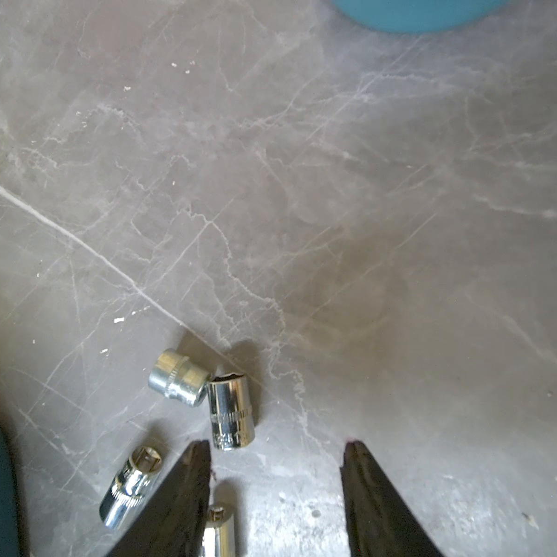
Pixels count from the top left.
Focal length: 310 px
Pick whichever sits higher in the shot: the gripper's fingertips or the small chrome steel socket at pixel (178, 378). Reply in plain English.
The small chrome steel socket at pixel (178, 378) is higher in the shot.
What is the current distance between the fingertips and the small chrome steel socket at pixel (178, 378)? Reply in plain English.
Distance is 55 millimeters.
